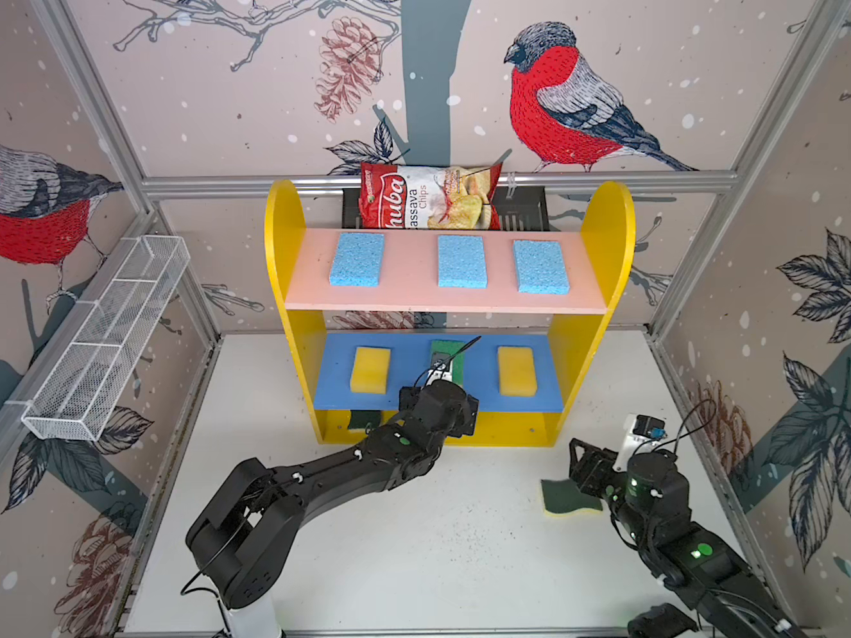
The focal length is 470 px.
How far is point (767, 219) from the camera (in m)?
0.988
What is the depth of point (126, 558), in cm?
90.6
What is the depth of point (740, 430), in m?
0.954
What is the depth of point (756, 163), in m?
0.900
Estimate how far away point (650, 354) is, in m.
1.184
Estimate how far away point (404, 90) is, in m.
0.852
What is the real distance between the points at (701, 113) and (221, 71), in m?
0.884
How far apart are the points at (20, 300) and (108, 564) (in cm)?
49.2
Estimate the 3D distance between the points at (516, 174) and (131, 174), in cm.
76.2
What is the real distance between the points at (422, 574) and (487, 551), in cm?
12.7
